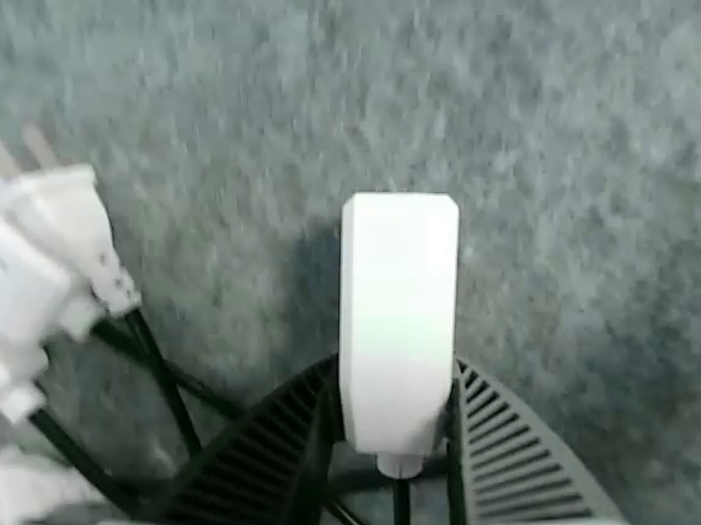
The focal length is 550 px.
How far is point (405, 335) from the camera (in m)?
0.106
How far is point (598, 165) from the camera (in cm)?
12.7
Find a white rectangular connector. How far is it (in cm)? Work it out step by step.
Position in the image: (400, 236)
Edge pixels: (341, 333), (453, 336)
Span in the image = √((453 − 341)² + (336 − 333)²) = 112 px
Physical span ≈ 2.2 cm
Depth = focal length × physical span ÷ span in the image = 550 × 2.2 ÷ 112 = 10.8 cm
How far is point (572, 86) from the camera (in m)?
0.123
